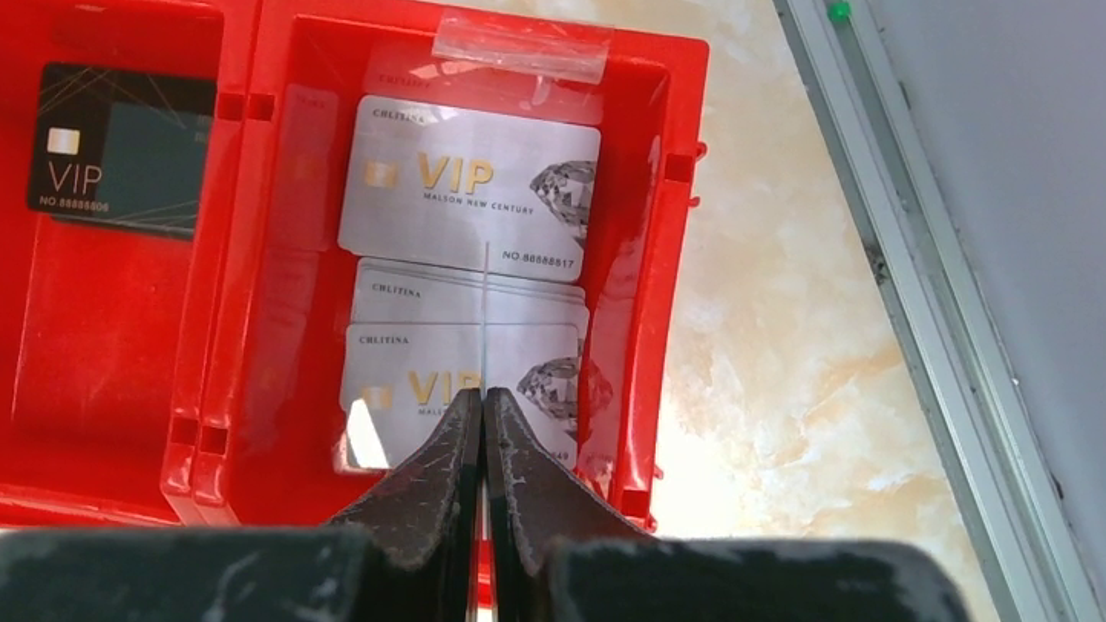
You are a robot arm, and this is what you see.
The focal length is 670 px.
Considering only width, is the thin credit card at pixel [467, 184] too wide to pass between fingers opened to 1 inch? (yes/no) yes
Horizontally speaking, does the black card at pixel [126, 121] need to move left or right to be in the middle of the image? right
Direction check: does moving the black card at pixel [126, 121] to the thin credit card at pixel [467, 184] mean going left or right in the image? right
